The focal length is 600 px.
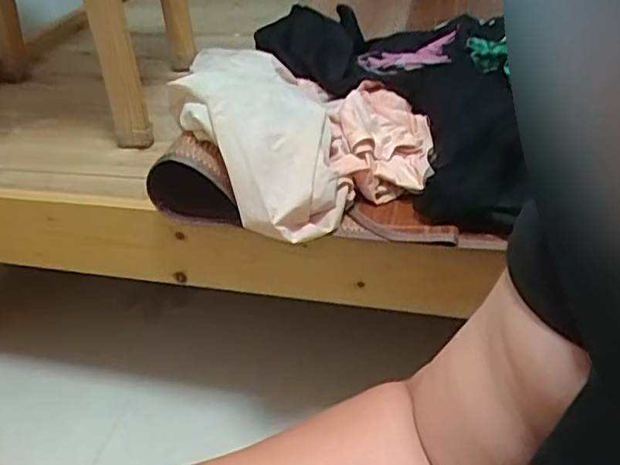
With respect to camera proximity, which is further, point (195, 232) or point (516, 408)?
point (195, 232)

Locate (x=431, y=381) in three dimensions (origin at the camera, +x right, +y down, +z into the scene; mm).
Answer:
(70, 86, 352)

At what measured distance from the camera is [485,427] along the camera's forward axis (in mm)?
305

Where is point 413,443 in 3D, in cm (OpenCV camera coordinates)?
(5.7, 11.8, 34.0)

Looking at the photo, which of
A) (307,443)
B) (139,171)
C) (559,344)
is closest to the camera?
(559,344)

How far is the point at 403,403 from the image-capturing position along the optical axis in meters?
0.358

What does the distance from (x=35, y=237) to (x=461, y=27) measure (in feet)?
2.509

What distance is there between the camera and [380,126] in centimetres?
86.7

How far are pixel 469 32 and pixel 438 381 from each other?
2.551 ft

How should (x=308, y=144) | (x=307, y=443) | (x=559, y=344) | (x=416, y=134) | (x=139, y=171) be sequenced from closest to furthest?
1. (x=559, y=344)
2. (x=307, y=443)
3. (x=308, y=144)
4. (x=416, y=134)
5. (x=139, y=171)

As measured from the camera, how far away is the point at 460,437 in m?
0.322

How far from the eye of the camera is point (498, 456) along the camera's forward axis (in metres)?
0.300

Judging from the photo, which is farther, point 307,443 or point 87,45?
point 87,45

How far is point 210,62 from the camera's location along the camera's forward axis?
0.876m

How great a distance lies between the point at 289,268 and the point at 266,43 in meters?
0.389

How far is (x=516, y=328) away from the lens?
0.289 m

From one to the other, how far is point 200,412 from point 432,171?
643mm

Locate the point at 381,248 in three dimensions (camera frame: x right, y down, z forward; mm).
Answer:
(87, 19, 741)

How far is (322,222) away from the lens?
0.731 m

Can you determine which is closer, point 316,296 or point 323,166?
point 323,166

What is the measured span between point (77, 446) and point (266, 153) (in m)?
0.623

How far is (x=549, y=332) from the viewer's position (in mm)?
274

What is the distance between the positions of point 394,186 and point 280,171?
6.20 inches
